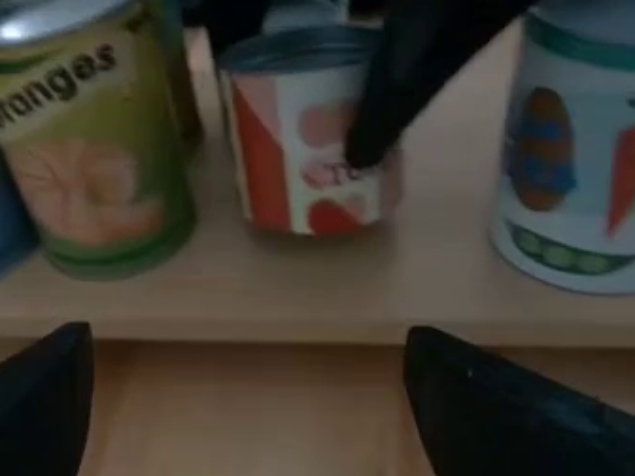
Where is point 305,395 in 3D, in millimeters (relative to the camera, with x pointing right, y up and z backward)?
(-5, -62, -243)

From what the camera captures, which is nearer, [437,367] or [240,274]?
[437,367]

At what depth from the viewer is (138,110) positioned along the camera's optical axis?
7.94 inches

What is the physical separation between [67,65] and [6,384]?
13.1cm

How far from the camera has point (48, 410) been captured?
75 mm

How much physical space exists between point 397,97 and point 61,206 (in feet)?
0.392

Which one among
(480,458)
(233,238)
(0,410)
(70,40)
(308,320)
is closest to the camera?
(0,410)

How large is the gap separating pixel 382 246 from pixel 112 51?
0.398 ft

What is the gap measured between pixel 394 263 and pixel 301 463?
0.080m

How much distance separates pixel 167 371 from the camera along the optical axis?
0.252 meters

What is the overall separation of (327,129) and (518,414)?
134 millimetres

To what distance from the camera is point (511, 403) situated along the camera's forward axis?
0.082 m

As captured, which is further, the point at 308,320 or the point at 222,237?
the point at 222,237

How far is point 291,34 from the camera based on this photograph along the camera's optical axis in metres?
0.240

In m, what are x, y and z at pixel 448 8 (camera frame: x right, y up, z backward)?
(0.030, 0.055, -0.155)

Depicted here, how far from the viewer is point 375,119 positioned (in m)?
0.188

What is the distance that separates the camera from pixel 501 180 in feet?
0.734

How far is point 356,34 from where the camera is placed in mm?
230

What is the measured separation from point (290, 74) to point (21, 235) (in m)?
0.130

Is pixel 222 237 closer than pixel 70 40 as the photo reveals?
No

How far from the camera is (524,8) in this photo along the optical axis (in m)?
0.168

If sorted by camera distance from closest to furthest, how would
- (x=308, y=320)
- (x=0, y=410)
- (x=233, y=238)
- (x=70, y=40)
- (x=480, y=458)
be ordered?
(x=0, y=410) → (x=480, y=458) → (x=70, y=40) → (x=308, y=320) → (x=233, y=238)

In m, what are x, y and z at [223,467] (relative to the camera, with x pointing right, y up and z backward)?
(-0.034, -0.084, -0.219)
